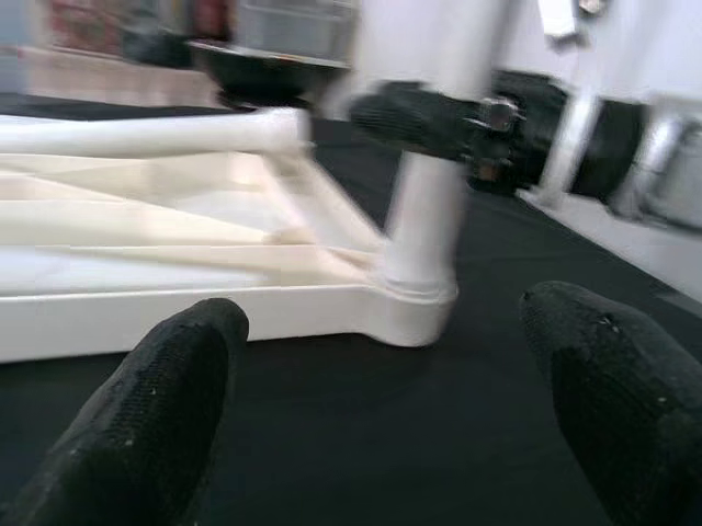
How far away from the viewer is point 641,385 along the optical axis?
62 millimetres

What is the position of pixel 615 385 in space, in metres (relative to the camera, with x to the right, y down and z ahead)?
(0.038, 0.018, 0.066)

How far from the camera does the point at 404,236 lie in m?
0.24

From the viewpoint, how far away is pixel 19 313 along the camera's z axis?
17.9cm

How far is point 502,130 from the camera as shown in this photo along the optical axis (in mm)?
197

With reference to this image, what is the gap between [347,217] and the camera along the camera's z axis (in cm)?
35.9

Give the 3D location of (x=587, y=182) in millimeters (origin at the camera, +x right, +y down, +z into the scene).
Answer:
(101, -37, 197)

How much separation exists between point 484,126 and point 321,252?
0.12m

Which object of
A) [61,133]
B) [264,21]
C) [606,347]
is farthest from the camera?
[264,21]

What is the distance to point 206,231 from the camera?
0.27m

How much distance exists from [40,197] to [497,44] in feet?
0.91

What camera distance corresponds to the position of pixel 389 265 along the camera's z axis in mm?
247

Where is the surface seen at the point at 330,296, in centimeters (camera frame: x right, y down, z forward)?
(-1.5, 1.7, 23.9)

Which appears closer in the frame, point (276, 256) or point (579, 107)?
point (579, 107)

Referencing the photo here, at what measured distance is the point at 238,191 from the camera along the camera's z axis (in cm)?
37.9

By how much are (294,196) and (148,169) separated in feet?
0.39

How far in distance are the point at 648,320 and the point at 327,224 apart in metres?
0.29

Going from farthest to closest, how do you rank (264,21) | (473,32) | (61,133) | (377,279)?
(264,21)
(61,133)
(377,279)
(473,32)

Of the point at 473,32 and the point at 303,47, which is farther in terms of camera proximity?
the point at 303,47

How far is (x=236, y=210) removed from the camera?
1.135 ft

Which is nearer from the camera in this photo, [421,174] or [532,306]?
[532,306]

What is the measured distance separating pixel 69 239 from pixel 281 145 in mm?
225
